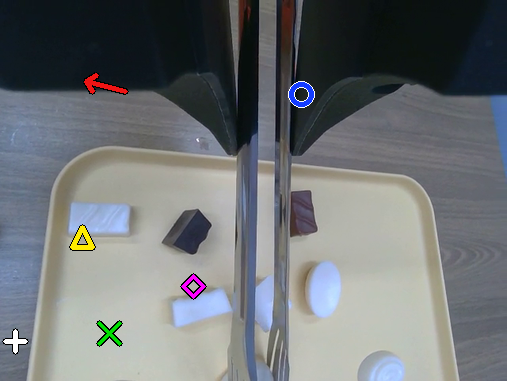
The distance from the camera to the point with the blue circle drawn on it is 10.3 cm.
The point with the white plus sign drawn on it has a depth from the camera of 17.1 cm.
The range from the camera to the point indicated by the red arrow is 3.3 cm.
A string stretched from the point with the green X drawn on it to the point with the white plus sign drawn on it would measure 4.8 cm.
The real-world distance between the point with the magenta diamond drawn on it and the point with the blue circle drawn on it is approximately 15.4 cm.
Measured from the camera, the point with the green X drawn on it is 18.5 cm away.
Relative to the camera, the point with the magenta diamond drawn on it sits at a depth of 20.9 cm.
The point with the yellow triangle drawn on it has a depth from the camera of 19.1 cm.
